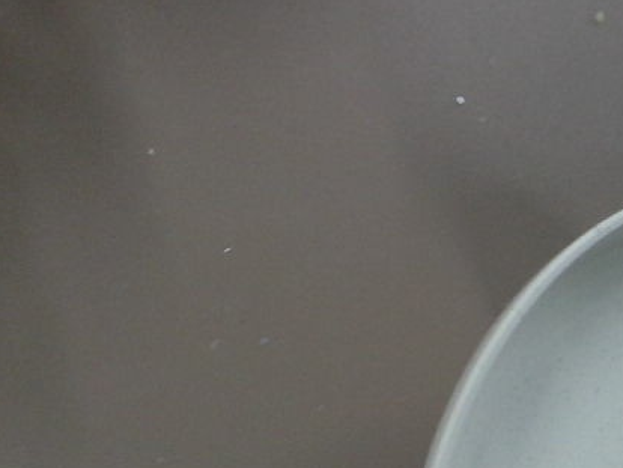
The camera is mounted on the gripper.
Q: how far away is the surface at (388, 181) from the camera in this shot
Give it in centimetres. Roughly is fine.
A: 25 centimetres.
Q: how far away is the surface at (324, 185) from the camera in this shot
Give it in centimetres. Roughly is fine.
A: 25 centimetres.
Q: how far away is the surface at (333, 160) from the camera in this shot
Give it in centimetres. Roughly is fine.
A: 25 centimetres.
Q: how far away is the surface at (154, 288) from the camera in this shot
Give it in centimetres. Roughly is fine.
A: 24 centimetres.
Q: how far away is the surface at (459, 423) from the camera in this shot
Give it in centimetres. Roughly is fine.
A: 16 centimetres.
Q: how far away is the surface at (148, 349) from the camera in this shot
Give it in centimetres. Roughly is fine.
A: 24 centimetres.
